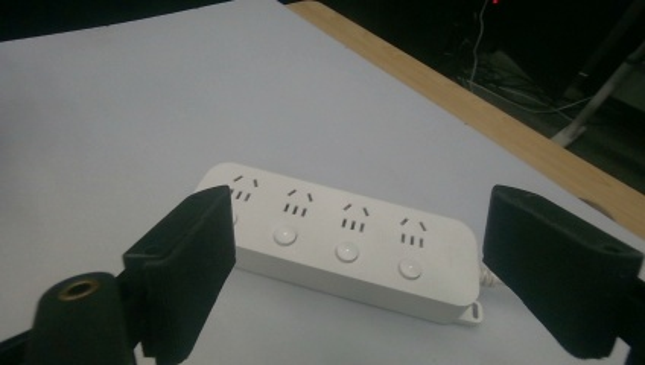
Say the depth of the strip seen at (343, 241).
22.2 cm.

is the surface at (609, 315) behind the surface at (457, 269) depth-wise
(yes/no)
No.

Tell which is farther away: the surface at (128, 216) or the surface at (457, 345).
The surface at (128, 216).

Kindly provide the distance between the strip seen at (343, 241) and the surface at (128, 216).
16.5 cm.

Is the surface at (419, 221) farther from the camera than the surface at (437, 295), or is it the other way around?
The surface at (419, 221).

